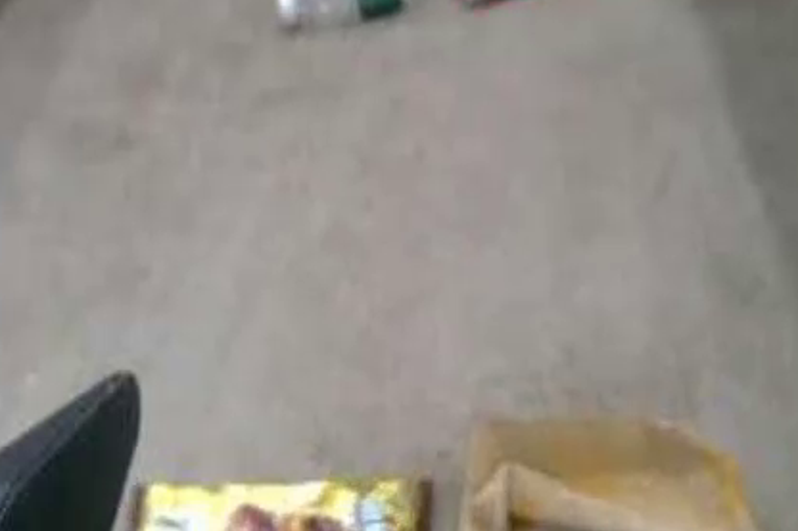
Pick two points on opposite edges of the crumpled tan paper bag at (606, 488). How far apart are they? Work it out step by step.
Physical size ≈ 16.6 cm
Edges: (465, 492), (743, 486)
Size in pixels = √((743 − 465)² + (492 − 486)²) = 278 px
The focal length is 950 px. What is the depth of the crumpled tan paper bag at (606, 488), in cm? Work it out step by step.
Distance = focal length × physical size / size in pixels = 950 × 16.6 / 278 = 56.7 cm
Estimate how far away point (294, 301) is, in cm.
80.8
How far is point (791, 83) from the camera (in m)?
0.913
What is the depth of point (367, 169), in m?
0.929
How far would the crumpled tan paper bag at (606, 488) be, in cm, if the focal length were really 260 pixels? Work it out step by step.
Distance = focal length × physical size / size in pixels = 260 × 16.6 / 278 = 15.5 cm
